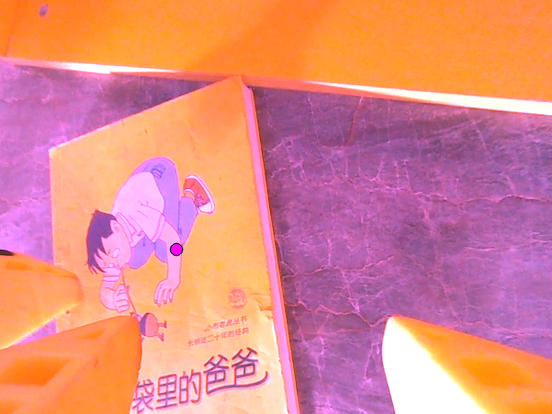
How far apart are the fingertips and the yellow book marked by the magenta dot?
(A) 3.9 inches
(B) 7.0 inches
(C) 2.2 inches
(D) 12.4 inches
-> A
